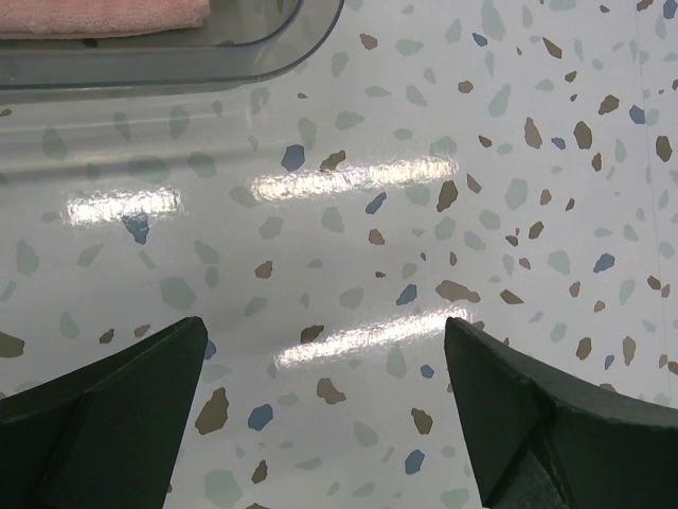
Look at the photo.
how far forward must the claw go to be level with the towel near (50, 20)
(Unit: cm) 11.4
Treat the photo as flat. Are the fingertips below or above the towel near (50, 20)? below
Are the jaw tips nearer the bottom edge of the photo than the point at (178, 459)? no
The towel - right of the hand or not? no
